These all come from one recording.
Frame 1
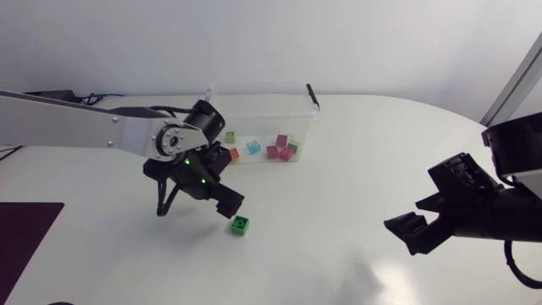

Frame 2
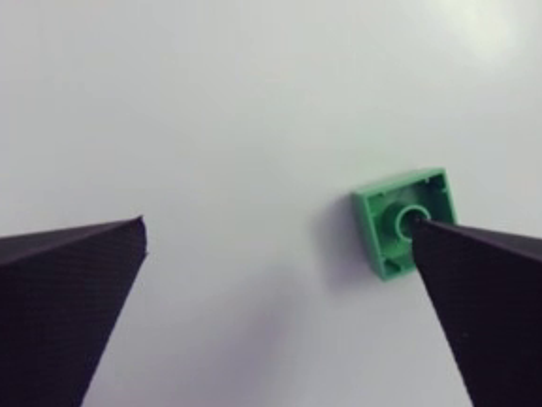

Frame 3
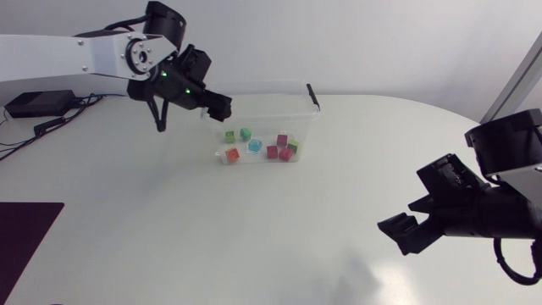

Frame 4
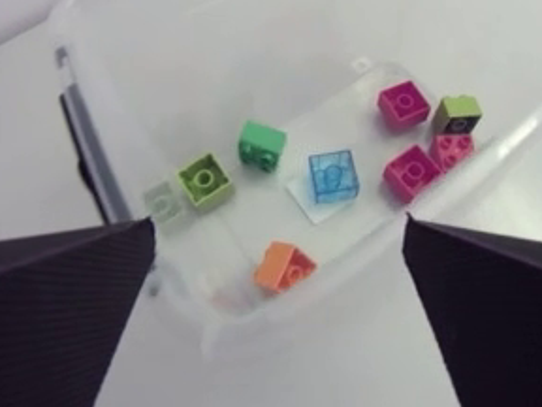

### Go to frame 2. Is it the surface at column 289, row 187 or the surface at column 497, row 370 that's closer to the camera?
The surface at column 497, row 370

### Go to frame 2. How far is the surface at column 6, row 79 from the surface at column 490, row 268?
Around 18.6 cm

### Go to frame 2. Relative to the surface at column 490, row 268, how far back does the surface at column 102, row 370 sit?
Around 9.1 cm

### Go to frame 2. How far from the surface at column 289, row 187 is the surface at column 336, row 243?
Around 2.8 cm

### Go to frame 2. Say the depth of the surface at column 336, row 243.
Around 16.3 cm

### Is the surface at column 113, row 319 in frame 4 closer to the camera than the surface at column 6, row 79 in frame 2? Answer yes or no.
Yes

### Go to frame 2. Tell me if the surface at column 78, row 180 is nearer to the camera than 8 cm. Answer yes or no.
No

